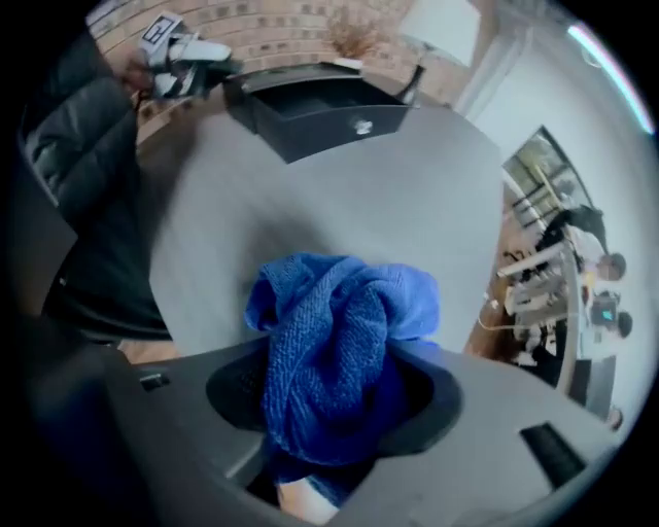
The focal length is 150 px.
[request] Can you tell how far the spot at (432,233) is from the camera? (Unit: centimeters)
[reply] Roughly 16.7cm from the viewpoint.
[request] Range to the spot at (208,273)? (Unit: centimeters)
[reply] Estimated at 12.6cm.
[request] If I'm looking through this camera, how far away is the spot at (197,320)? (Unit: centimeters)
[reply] The depth is 11.3cm.
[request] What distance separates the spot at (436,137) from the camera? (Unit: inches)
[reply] About 10.6in from the camera.
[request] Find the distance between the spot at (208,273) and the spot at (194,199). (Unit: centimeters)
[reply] Around 10.8cm, point to point.
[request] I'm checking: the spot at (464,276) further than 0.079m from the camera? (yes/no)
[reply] Yes
